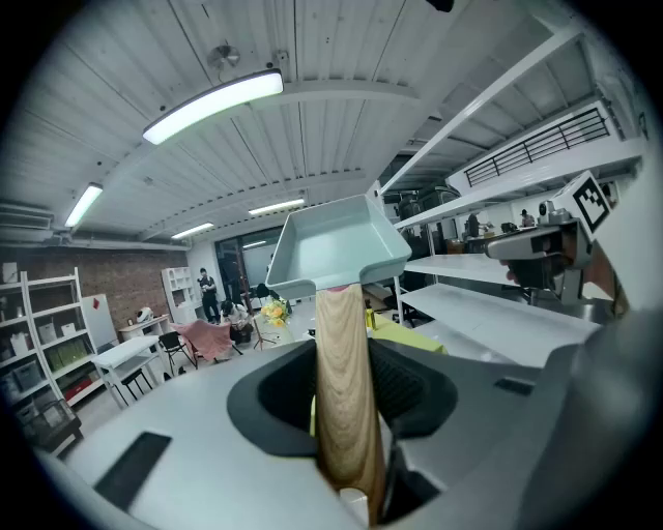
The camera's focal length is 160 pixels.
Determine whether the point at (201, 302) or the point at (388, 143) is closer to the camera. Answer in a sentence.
The closer one is the point at (388, 143).
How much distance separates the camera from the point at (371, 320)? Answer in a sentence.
Its depth is about 0.9 meters.
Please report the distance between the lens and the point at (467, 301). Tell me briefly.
1.1 meters or so.
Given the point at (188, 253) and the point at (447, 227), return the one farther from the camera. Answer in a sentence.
I think the point at (447, 227).
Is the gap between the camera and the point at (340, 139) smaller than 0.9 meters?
No
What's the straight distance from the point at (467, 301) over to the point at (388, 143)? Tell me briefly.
Around 2.6 meters.
